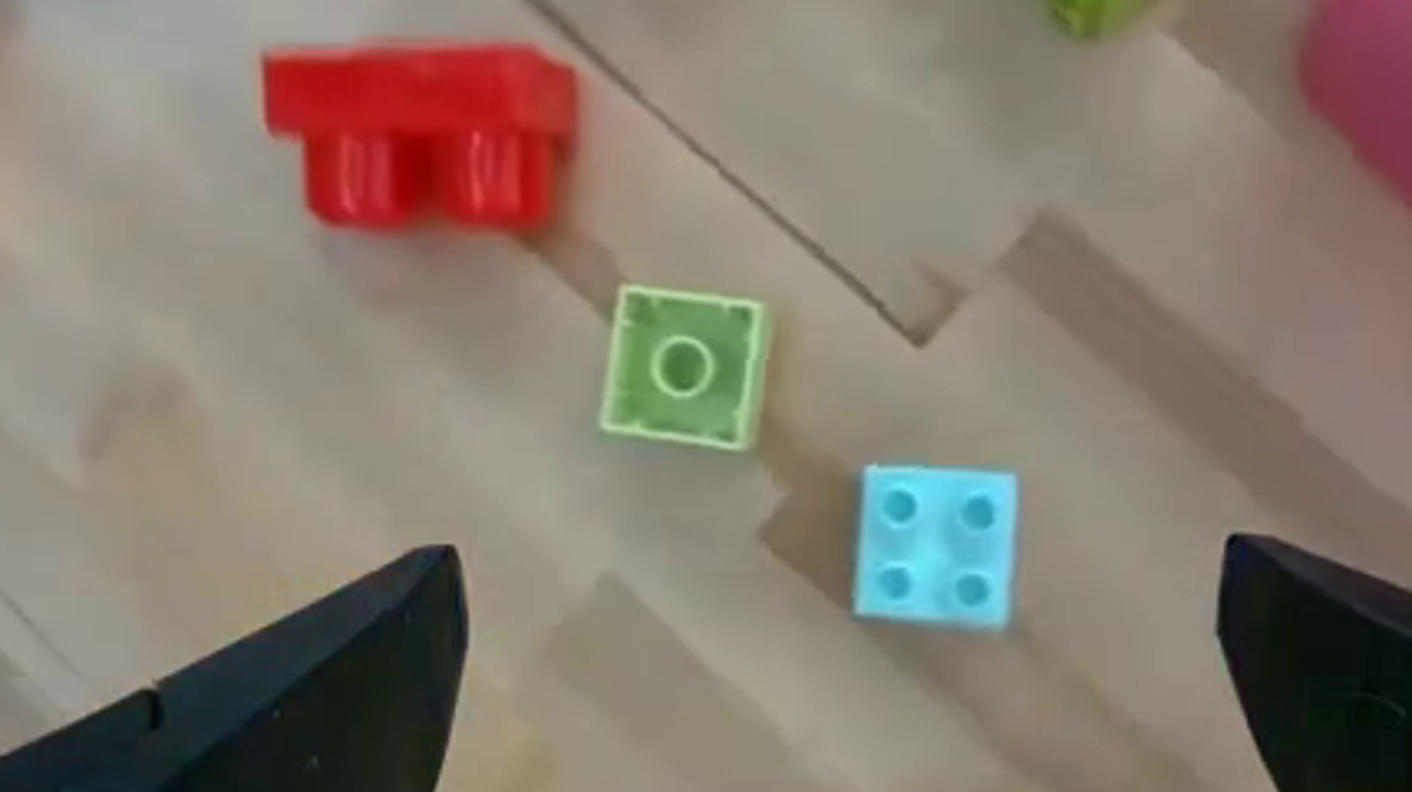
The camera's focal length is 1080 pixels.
The answer for where the pale blue block seen at <935, 546> is vertically in the image relative to the light green block seen at <687, 364> is down.
Shifting the red block seen at <417, 133> onto where the light green block seen at <687, 364> is means going, along the camera's axes, 6cm to the right, 5cm down and 0cm forward.
The photo shows the pale blue block seen at <935, 546>, relative to the red block seen at <417, 133>, on the right.
